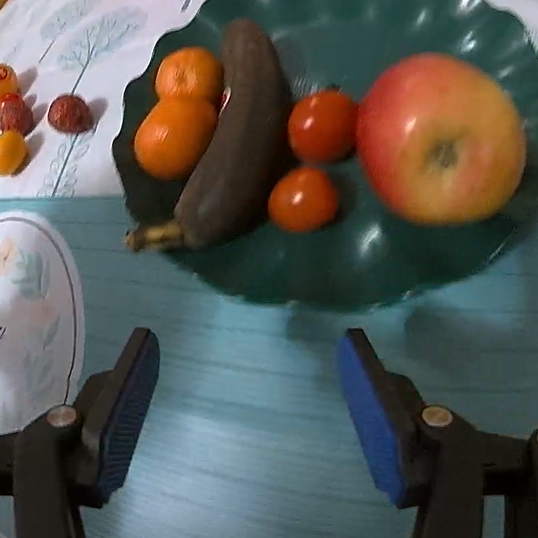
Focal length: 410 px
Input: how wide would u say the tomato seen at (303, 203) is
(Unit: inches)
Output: Around 1.2 in, I'd say.
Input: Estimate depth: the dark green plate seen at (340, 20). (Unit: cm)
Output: Somewhere near 23.6 cm.
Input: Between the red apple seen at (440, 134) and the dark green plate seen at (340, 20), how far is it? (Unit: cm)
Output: 15.0 cm or so.
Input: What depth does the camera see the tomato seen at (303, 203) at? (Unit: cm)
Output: I'd say 16.7 cm.
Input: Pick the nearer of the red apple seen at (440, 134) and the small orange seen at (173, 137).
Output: I'd say the red apple.
